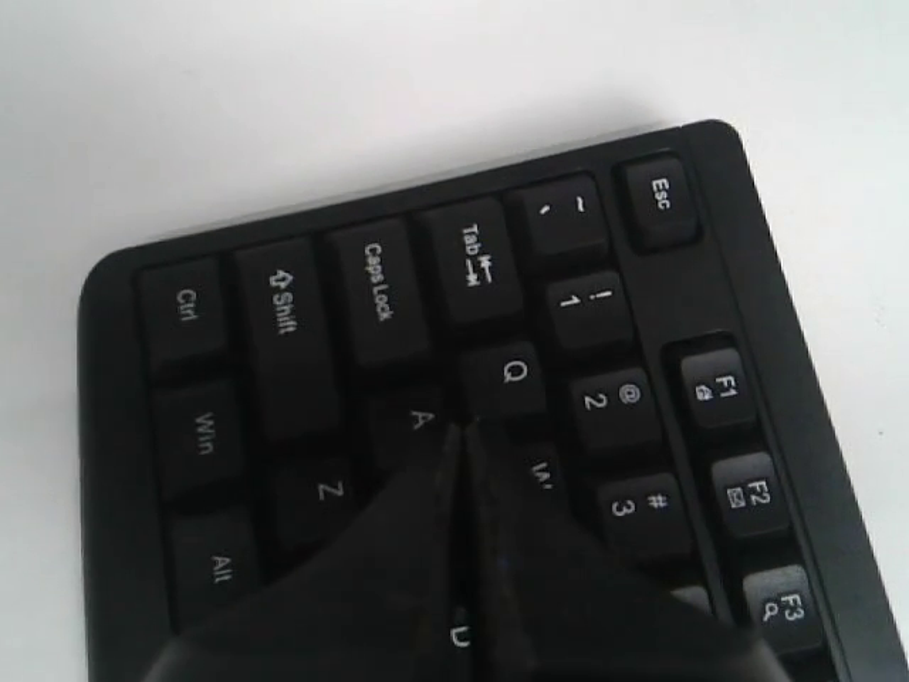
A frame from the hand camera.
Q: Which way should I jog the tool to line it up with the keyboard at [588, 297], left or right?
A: right
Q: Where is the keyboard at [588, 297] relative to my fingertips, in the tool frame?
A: 2.5 centimeters to the right / 2.9 centimeters up / 2.6 centimeters forward.
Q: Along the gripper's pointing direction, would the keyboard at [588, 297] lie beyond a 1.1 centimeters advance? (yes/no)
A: Yes.
